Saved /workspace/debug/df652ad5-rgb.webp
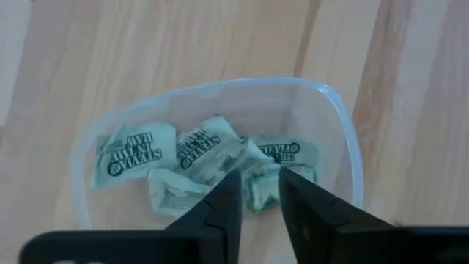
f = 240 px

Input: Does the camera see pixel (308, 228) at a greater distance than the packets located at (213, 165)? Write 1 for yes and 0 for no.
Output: 0
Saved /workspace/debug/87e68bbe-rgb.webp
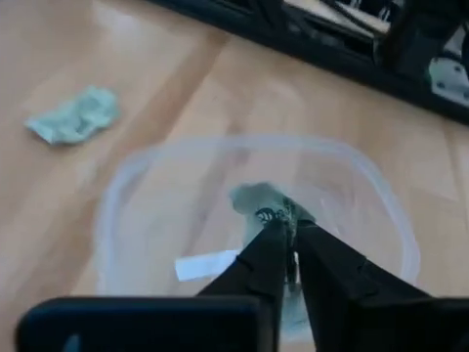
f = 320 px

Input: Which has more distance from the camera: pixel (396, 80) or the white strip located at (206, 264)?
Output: pixel (396, 80)
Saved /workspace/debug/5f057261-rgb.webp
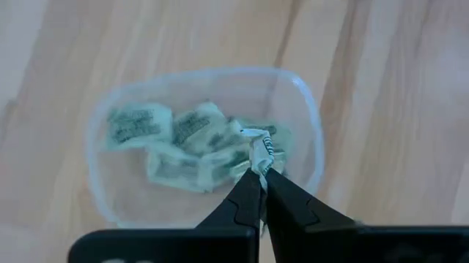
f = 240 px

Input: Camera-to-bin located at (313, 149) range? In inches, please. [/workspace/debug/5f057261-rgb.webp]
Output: about 7.7 inches
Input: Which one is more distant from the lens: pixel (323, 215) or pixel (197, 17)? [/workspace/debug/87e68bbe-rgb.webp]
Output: pixel (197, 17)
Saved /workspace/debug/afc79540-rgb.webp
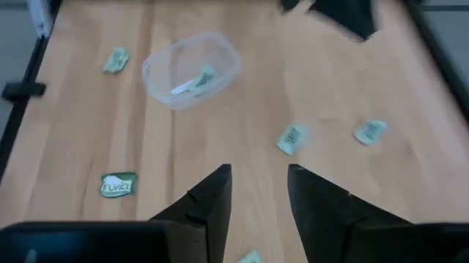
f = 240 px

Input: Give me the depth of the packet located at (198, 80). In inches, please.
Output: about 15.5 inches
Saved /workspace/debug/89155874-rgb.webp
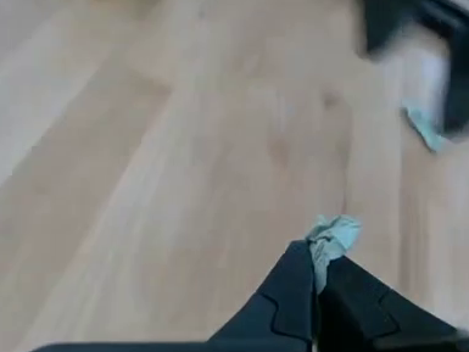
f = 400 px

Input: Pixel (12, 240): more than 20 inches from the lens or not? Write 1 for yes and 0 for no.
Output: 0
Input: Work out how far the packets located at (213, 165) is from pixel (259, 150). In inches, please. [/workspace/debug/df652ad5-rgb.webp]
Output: about 1.2 inches
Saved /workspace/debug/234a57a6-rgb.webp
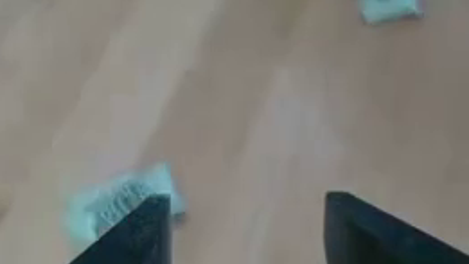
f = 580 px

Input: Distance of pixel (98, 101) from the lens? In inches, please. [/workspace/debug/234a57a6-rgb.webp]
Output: about 11.9 inches
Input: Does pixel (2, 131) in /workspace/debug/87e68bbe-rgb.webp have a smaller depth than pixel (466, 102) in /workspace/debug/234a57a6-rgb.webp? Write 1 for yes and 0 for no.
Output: 1
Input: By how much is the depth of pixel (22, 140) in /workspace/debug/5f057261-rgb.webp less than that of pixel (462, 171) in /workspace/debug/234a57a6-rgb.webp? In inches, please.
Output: 4.1 inches
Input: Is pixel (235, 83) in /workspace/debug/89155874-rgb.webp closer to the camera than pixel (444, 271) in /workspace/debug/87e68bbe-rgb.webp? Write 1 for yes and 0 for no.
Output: 0
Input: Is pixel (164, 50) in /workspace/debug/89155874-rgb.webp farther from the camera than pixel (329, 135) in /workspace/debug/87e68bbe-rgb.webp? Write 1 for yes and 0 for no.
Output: 1
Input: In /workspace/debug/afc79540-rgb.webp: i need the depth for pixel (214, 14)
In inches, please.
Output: about 18.8 inches
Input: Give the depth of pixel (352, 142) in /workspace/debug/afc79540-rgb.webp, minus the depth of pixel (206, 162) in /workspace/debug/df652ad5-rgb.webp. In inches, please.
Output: 9.0 inches
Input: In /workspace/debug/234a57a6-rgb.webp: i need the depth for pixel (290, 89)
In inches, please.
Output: about 12.0 inches
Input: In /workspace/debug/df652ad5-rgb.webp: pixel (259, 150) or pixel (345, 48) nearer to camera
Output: pixel (259, 150)
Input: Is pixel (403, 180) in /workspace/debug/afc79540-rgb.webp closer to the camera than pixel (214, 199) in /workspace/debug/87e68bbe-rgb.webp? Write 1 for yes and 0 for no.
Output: 0
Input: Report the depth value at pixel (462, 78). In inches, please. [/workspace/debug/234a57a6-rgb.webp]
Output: about 12.1 inches
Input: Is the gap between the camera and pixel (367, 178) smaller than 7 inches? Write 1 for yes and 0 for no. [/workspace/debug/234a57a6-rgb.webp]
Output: 0
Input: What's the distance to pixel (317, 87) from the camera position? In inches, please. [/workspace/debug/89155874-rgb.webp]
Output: about 13.1 inches
